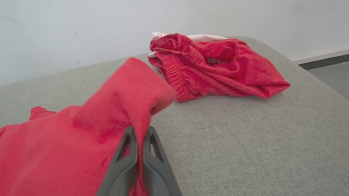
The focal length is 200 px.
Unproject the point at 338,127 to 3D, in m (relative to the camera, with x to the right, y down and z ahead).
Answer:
(0.177, 0.032, 0.239)

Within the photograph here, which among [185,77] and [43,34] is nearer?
[185,77]

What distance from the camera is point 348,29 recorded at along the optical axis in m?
0.84

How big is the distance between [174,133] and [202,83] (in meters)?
0.07

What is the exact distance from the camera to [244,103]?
10.77 inches

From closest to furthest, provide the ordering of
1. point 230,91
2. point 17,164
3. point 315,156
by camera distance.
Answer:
point 17,164
point 315,156
point 230,91

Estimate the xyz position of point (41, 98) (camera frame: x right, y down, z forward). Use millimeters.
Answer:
(-233, 0, 317)

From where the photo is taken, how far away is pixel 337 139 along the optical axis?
228mm

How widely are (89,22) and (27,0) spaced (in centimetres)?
17.0

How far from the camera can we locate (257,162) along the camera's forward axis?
0.677ft

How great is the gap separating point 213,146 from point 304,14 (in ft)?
2.44

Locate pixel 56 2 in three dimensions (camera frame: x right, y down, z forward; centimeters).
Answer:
(-32.5, -26.7, 51.0)

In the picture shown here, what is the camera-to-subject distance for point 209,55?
0.28m

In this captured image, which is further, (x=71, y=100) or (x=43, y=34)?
(x=43, y=34)

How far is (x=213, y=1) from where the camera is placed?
634 millimetres

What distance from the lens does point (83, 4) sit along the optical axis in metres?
0.53

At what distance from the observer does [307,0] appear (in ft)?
2.36

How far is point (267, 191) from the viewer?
0.608ft

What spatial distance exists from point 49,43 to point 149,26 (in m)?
0.32

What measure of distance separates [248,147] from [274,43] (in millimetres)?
686

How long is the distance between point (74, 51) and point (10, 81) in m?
0.26

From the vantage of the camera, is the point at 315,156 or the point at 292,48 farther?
the point at 292,48

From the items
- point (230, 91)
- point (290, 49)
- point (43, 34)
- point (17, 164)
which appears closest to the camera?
point (17, 164)
